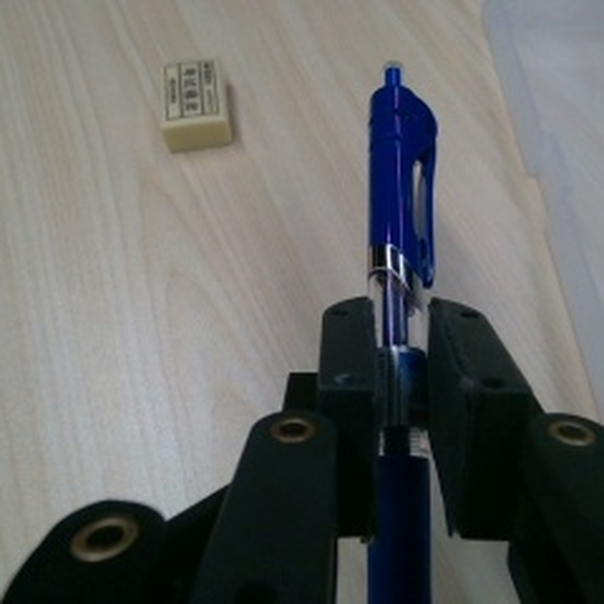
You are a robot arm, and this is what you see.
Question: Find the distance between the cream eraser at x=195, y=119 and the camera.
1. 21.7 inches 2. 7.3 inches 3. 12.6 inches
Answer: 2

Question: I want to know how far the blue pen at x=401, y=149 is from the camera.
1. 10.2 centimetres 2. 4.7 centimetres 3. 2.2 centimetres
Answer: 1

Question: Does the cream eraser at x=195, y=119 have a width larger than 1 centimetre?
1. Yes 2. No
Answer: 1

